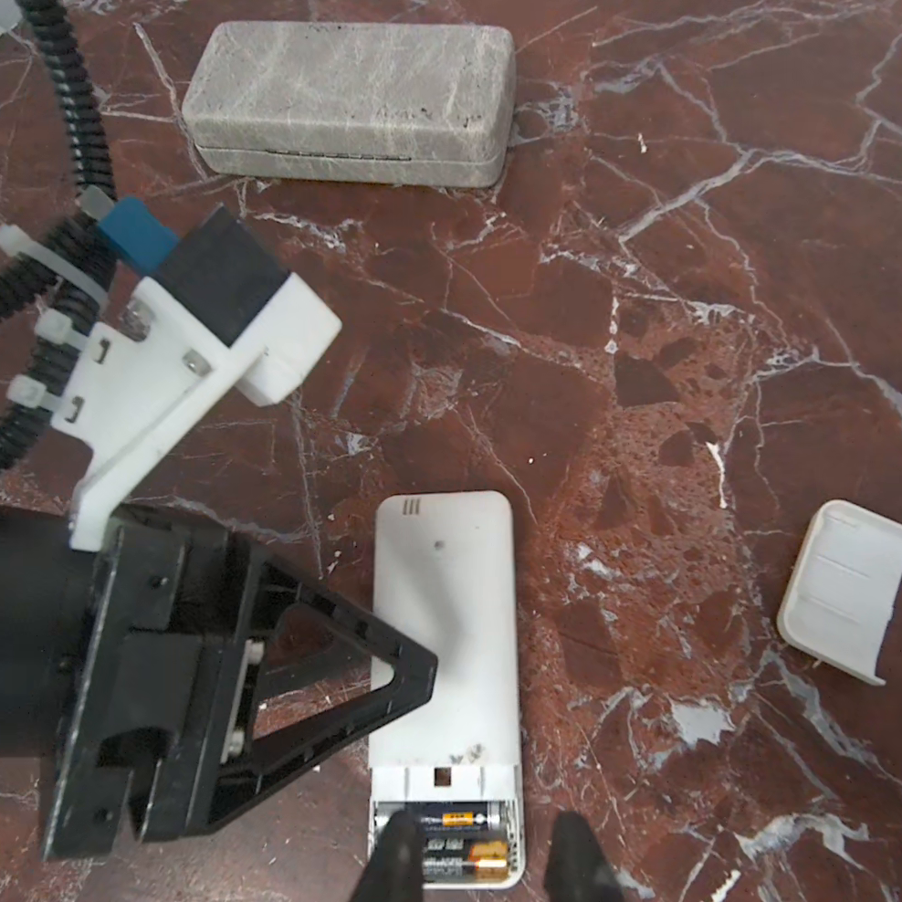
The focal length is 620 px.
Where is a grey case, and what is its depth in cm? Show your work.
Location: (333, 103)
Edges: (187, 97), (511, 107)
Size in pixels = √((511 − 187)² + (107 − 97)²) = 324 px
True size ≈ 16.3 cm
Distance = focal length × true size / size in pixels = 620 × 16.3 / 324 = 31.2 cm
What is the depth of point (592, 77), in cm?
33.2
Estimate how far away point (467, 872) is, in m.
0.080
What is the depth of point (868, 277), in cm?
27.5
